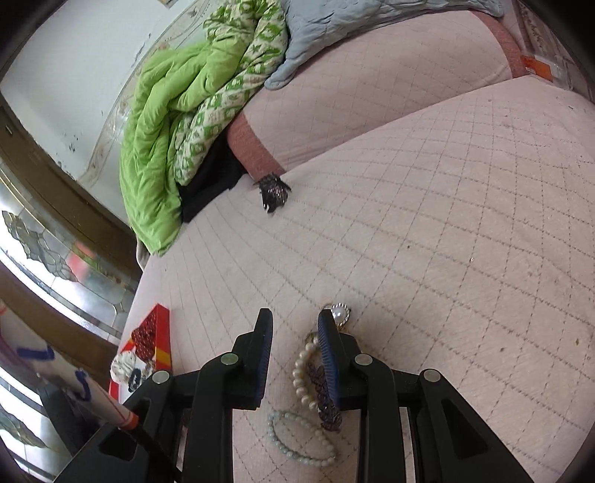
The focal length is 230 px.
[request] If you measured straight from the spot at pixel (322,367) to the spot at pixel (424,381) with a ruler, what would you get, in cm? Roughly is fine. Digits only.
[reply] 13
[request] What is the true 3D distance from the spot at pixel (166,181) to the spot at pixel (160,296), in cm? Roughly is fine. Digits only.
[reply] 34
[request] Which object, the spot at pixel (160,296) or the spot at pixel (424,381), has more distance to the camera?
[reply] spot at pixel (160,296)
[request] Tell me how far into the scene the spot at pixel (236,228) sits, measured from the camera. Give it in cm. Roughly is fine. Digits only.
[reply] 44
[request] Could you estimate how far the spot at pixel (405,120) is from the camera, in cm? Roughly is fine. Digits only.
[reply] 32
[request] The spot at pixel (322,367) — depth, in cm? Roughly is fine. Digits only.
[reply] 18
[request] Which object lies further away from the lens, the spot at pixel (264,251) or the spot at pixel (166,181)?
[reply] spot at pixel (166,181)
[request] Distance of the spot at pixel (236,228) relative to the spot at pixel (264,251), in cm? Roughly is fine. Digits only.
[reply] 14
